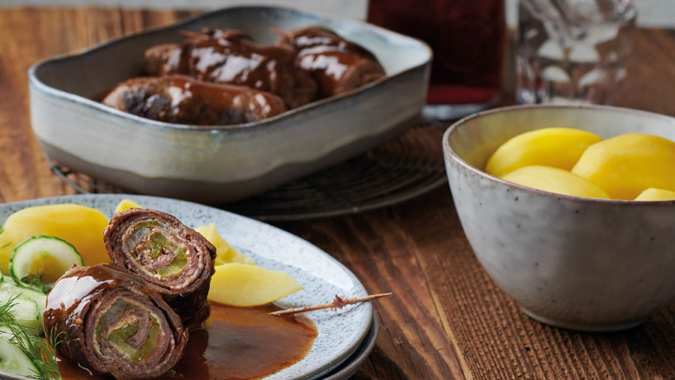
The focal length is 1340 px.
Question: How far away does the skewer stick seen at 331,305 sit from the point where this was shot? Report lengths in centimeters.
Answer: about 68.9 centimeters

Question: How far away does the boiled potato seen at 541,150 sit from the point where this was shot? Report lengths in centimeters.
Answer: about 73.9 centimeters

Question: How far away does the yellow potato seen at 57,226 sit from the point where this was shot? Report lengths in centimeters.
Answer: about 73.9 centimeters

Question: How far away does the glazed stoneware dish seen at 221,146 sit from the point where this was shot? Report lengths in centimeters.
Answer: about 81.1 centimeters

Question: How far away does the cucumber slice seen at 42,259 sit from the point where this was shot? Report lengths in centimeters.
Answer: about 71.2 centimeters

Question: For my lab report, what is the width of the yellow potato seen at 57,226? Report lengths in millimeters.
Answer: about 37 millimeters

